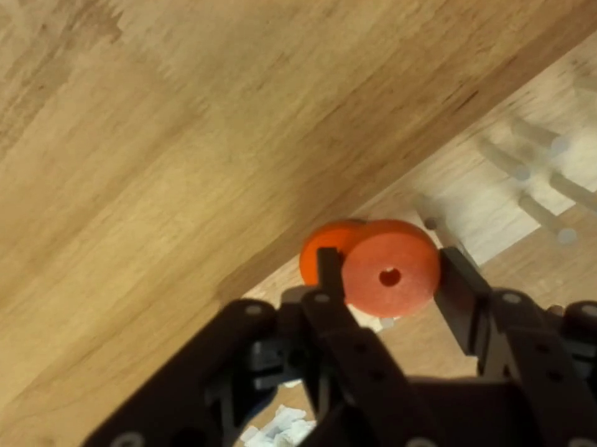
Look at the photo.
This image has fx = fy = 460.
Query: From where the camera stands, is point (525, 42) or point (29, 338) closer? Format: JSON
Result: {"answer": "point (525, 42)"}
Query: From where the camera stands, is point (25, 79) or the held orange disc at pixel (385, 256) closer? Format: JSON
Result: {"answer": "held orange disc at pixel (385, 256)"}
Query: From where the camera stands, is point (109, 316) or point (285, 114) closer? Format: JSON
Result: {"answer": "point (285, 114)"}
Query: how about point (391, 131), is it farther than 3 in from the camera
Format: JSON
Result: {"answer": true}
Query: If I'm looking through this camera, how far away is point (253, 196) (inches)? Format: JSON
Result: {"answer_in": 8.1}
